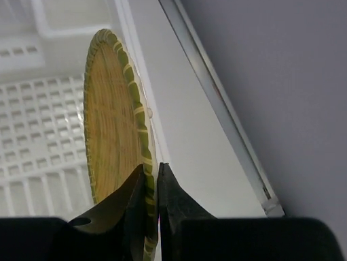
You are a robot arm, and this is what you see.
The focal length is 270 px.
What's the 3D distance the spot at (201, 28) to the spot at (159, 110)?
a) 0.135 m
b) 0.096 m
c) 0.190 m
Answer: c
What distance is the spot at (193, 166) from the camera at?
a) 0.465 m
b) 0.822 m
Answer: a
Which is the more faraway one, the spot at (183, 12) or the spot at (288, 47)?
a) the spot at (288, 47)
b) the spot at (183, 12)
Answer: b
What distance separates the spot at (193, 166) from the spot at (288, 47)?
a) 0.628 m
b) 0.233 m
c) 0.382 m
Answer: b
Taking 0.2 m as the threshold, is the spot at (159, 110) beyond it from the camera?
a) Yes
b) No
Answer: a
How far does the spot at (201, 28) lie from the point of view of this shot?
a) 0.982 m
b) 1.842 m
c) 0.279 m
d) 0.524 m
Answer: d
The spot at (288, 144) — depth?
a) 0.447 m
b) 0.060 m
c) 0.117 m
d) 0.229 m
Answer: a
